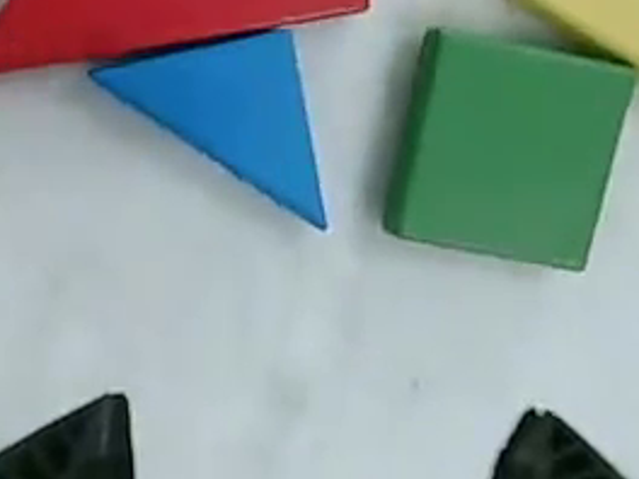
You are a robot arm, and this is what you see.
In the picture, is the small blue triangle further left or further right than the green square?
Left.
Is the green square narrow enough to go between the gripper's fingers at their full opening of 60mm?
Yes.
